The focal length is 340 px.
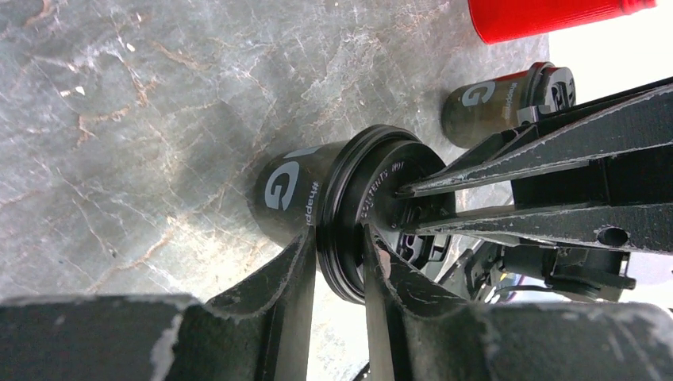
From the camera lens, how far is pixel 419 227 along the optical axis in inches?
6.15

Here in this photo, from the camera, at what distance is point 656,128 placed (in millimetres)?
121

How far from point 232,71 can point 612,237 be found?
0.676 ft

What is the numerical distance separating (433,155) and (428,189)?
30 millimetres

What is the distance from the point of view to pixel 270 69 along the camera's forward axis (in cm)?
22.1

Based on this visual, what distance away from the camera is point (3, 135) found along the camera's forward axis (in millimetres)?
141

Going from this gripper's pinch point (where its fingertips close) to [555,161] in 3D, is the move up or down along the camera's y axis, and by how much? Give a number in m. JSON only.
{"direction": "up", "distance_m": 0.031}

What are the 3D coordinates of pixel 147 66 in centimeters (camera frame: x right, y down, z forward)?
(-10.0, -6.4, 17.4)

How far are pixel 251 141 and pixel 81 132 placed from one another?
3.45 inches

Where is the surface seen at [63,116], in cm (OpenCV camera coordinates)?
(-12.6, -3.4, 15.3)

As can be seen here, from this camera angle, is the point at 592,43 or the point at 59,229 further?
the point at 592,43

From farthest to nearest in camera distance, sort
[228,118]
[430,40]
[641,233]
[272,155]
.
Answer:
[430,40], [272,155], [228,118], [641,233]

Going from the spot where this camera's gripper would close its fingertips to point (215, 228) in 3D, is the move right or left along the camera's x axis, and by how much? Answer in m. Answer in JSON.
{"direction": "left", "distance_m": 0.075}

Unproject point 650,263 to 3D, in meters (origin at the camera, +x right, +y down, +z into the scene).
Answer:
(0.322, 0.075, 0.354)

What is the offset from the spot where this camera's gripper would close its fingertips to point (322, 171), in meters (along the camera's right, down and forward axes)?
(-0.007, -0.028, 0.015)

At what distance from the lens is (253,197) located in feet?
0.725

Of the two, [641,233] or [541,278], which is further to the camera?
[541,278]

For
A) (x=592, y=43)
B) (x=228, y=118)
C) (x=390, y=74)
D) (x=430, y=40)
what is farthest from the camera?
(x=592, y=43)

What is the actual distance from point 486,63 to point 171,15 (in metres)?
0.365

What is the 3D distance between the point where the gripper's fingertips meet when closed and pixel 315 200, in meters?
0.020

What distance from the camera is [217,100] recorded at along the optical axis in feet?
0.656

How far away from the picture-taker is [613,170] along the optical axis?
0.485 ft

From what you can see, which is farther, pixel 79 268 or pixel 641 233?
pixel 79 268

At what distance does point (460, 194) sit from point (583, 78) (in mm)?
385

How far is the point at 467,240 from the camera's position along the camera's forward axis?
43.3 cm

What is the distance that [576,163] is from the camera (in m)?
0.135

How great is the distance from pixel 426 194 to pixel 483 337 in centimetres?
12.7
